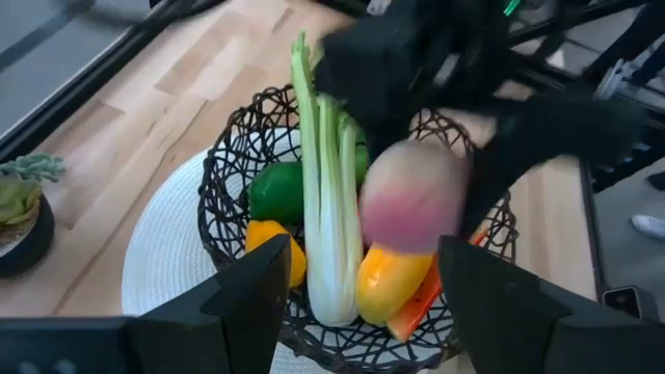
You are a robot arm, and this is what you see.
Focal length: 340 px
Operator: Between saying the basket located at x=224, y=165 is on the photo's right and saying it is on the photo's left, which is accurate, the second or the first?
Robot: the second
Operator: To protect a centred gripper from the basket located at x=224, y=165, on which side should a bumper pad go, left or right?
Robot: left
